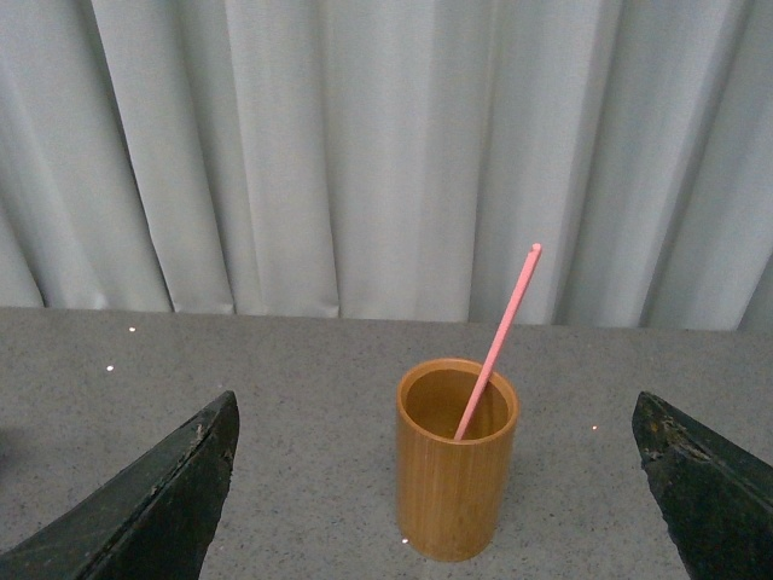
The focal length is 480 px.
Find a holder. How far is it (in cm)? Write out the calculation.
Position in the image: (458, 485)
Edges: (397, 459), (510, 459)
Size in pixels = 510 - 397 = 113 px
Physical size ≈ 7.5 cm
Depth = focal length × physical size / size in pixels = 480 × 7.5 / 113 = 31.9 cm
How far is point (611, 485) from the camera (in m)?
0.413
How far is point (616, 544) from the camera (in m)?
0.368
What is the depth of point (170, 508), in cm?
7.4
